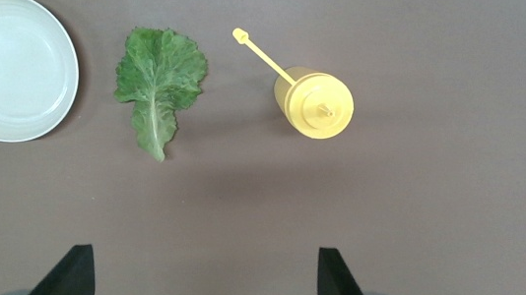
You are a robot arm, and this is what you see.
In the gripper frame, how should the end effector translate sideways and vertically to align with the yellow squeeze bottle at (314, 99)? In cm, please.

right by 8.6 / up by 5.5

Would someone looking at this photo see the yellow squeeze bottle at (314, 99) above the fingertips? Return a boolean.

True

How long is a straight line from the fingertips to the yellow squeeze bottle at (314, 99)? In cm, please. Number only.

22.0

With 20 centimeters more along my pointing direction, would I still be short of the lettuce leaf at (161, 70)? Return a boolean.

True

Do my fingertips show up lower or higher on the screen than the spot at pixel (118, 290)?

Higher

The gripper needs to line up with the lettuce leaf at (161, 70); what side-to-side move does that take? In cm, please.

left by 8.3

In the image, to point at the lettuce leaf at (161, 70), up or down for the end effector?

up

